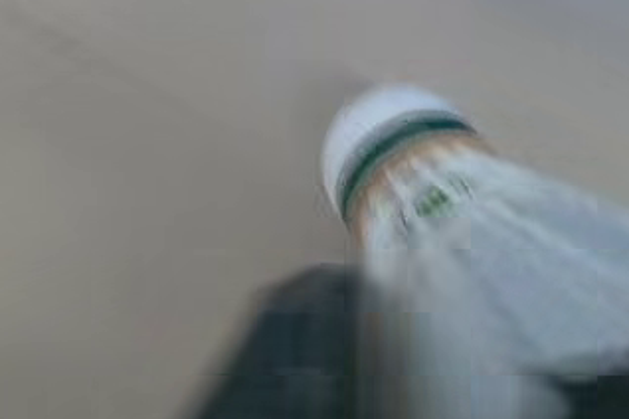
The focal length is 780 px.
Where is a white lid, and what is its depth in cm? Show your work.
Pixel: (380, 109)
Opposite edges: (322, 173), (427, 93)
Size in the image = √((427 − 322)² + (173 − 93)²) = 132 px
Physical size ≈ 2.1 cm
Distance from the camera = focal length × physical size / size in the image = 780 × 2.1 / 132 = 12.4 cm
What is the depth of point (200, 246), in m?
0.114
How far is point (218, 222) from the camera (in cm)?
11.8
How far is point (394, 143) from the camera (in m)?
0.118
